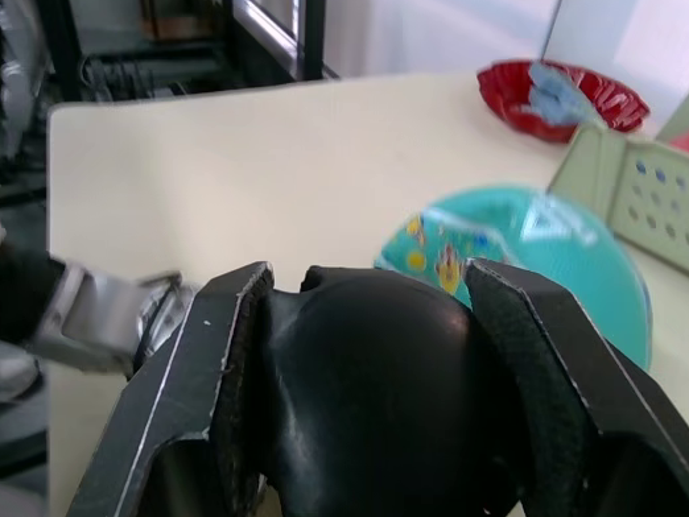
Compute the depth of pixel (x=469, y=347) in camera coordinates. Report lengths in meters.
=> about 0.077 m
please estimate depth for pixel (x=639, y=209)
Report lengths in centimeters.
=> about 49.3 cm
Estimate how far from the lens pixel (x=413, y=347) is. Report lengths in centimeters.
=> about 7.3 cm
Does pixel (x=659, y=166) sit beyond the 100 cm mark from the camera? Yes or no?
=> no
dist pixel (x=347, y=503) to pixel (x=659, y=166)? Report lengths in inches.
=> about 19.8 in
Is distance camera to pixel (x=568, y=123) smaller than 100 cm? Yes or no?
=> yes
